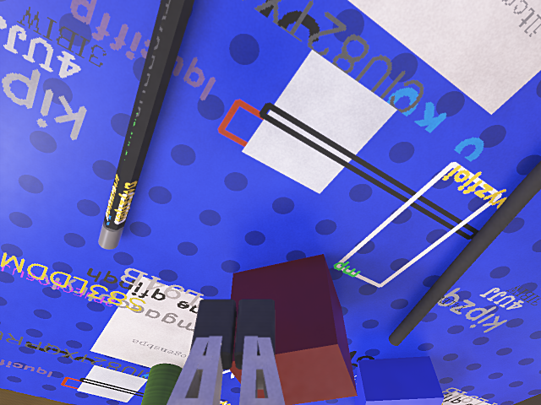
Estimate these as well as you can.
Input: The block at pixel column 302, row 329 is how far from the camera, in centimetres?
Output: 14.2 cm.
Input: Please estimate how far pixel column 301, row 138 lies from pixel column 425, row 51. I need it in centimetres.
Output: 4.7 cm.
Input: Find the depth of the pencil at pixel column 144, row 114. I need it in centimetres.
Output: 11.6 cm.
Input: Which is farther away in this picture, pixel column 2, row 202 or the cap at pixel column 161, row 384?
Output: The cap at pixel column 161, row 384.
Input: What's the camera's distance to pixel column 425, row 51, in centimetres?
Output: 11.1 cm.
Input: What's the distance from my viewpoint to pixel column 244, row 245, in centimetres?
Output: 16.4 cm.
